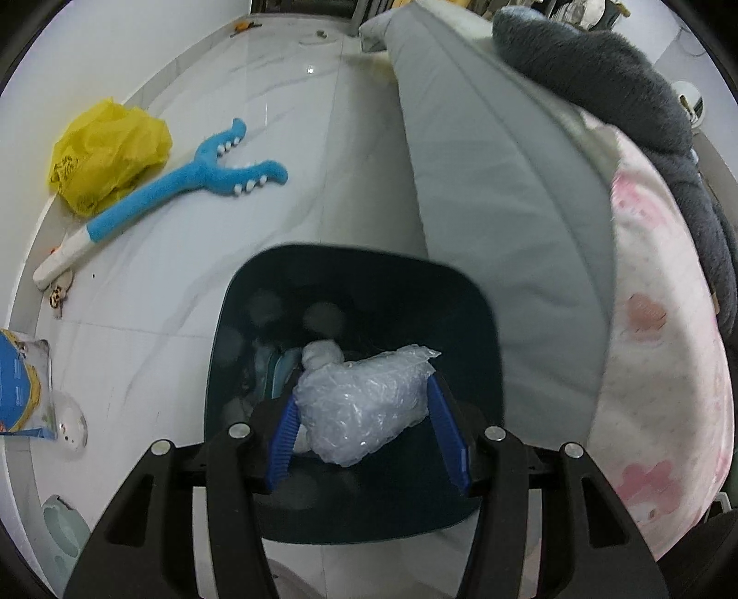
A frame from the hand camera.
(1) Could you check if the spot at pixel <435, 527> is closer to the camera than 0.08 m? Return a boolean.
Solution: false
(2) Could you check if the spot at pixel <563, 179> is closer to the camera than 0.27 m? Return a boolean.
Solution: true
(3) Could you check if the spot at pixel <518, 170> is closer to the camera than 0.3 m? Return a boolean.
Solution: true
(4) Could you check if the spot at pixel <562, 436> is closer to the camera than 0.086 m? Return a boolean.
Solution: false
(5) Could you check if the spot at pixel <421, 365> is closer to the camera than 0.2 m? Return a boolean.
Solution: true
